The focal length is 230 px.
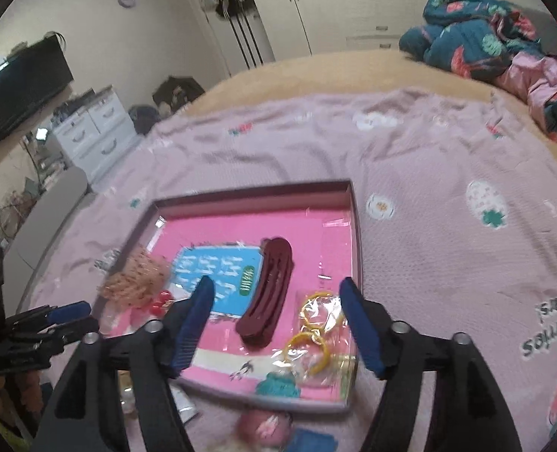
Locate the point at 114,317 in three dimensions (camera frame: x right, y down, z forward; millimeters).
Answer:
(-223, 126, 240)

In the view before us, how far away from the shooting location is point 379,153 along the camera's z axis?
1.000ft

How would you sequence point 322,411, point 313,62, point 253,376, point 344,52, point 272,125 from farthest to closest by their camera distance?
point 344,52
point 313,62
point 272,125
point 253,376
point 322,411

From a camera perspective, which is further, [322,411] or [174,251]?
[174,251]

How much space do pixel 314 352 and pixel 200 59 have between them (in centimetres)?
327.2

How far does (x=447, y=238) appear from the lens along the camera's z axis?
191 mm

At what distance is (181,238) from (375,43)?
2.56 metres

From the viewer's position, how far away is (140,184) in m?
0.46

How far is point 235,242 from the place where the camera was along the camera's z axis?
275 mm

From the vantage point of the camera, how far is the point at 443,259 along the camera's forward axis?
0.18 meters

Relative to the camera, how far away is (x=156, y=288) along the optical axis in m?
0.24

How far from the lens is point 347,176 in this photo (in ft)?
0.96

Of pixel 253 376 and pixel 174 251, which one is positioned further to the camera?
pixel 174 251

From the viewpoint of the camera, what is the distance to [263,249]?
10.17 inches

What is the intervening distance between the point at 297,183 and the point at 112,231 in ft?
1.21

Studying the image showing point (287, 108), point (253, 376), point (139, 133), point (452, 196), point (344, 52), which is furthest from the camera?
point (139, 133)

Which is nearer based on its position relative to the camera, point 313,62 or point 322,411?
point 322,411

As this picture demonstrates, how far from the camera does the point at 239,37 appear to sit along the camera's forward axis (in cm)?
228.8

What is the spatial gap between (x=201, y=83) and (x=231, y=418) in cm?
313.2

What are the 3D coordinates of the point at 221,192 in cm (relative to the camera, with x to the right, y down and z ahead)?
(-7.6, -4.5, 30.2)

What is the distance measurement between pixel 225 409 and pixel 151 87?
2.47 m

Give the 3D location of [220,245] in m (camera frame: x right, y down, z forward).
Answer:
(-0.072, 0.024, 0.279)

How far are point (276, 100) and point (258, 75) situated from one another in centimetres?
65.7
